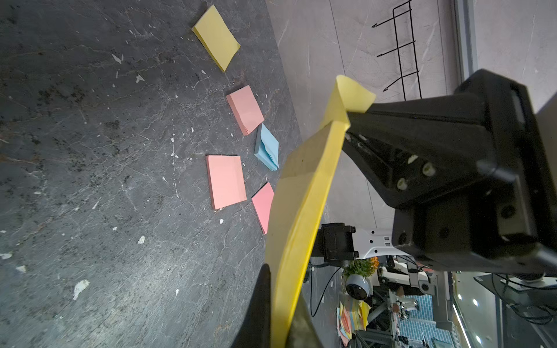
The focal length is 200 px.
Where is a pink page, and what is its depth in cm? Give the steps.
Location: (227, 187)
Edge pixels: (222, 155), (229, 204)
Size in pixels = √((229 − 222)² + (204 − 155)²) = 49 px
Actual size ≈ 7.5 cm
Distance from the camera = focal length × actual size ÷ size in pixels = 200 × 7.5 ÷ 49 = 30.6 cm
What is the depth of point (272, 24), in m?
0.67
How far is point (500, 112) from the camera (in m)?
0.09
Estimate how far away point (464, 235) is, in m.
0.09
